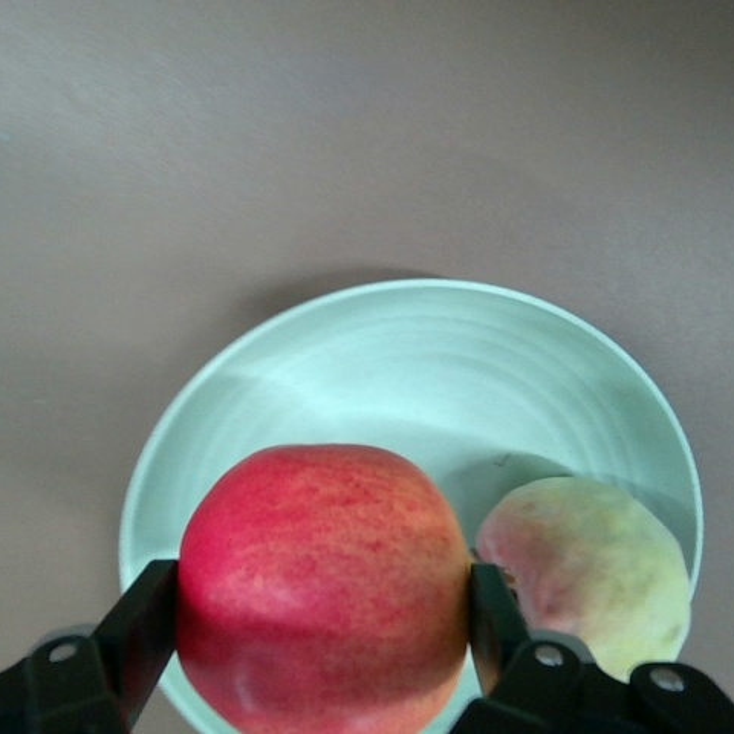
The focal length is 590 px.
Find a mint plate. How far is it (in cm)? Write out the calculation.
Position in the image: (379, 369)
Endpoints: (151, 433), (682, 432)
Apparent size = √((682 - 151)² + (433 - 432)²) = 531 px
Actual size ≈ 19.7 cm
Depth = focal length · actual size / apparent size = 590 · 19.7 / 531 = 21.9 cm
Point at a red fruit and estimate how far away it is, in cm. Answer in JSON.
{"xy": [321, 587], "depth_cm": 12.3}
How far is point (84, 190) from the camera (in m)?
0.214
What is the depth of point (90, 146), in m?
0.211
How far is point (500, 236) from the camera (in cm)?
22.7
